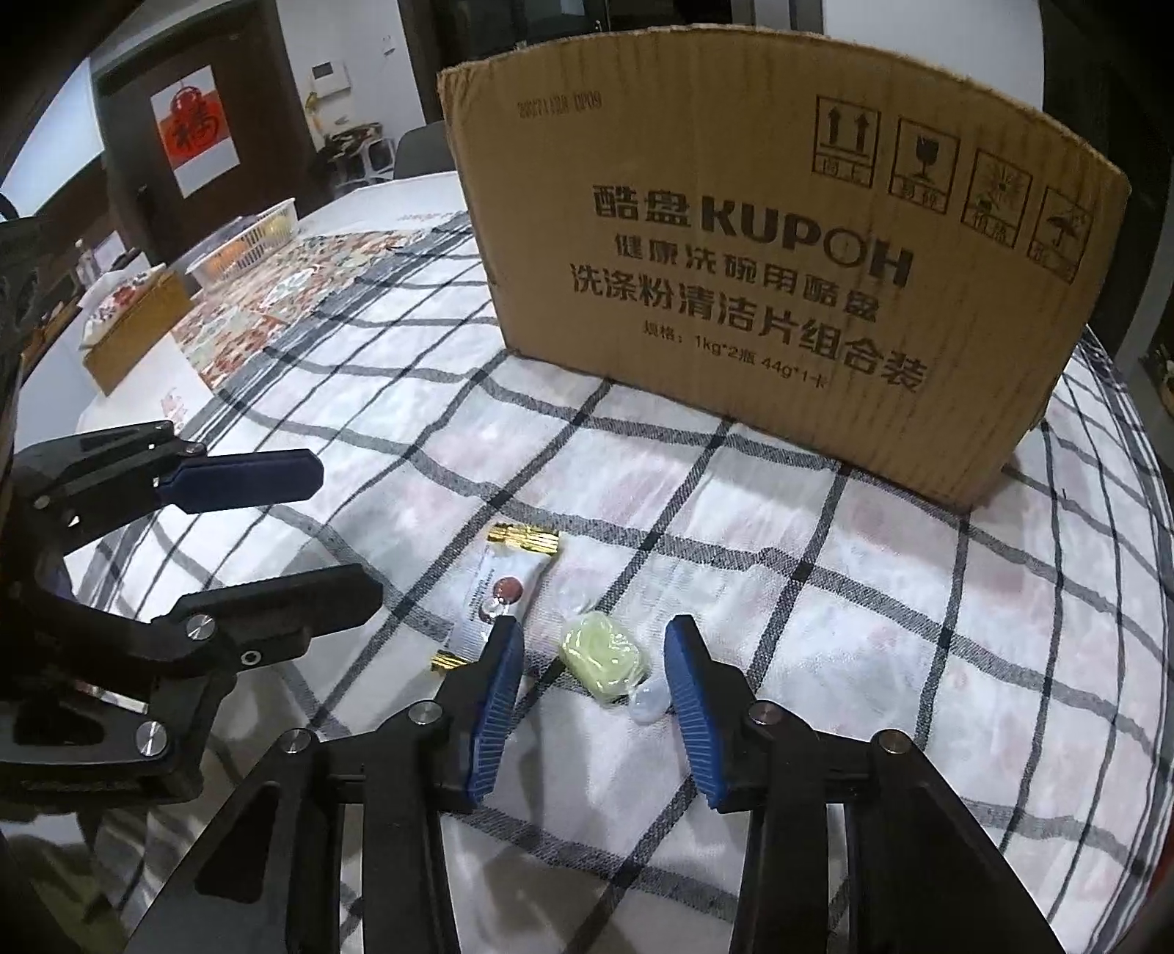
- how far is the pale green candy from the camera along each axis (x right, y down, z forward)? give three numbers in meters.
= 0.001, 0.042, 0.126
